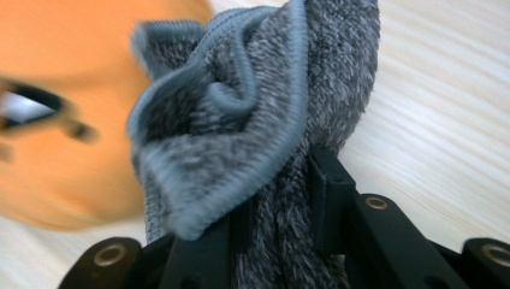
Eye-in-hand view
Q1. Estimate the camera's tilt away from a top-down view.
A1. 15°

